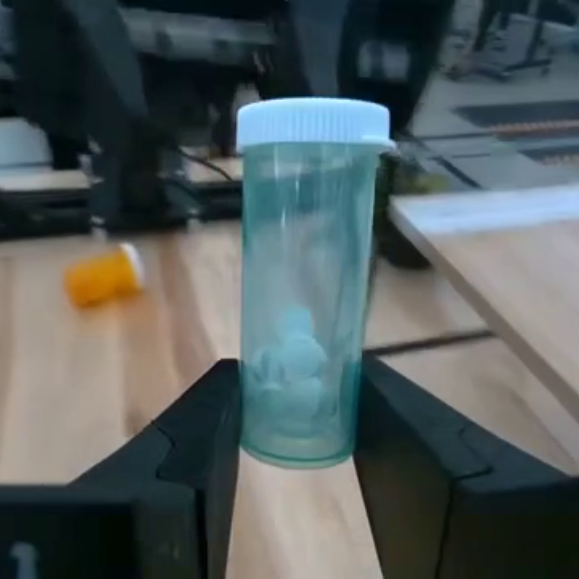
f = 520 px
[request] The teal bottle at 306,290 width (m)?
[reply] About 0.024 m.
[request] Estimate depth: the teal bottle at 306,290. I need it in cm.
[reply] Depth: 9.4 cm.
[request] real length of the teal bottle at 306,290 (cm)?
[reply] Probably 6.6 cm.
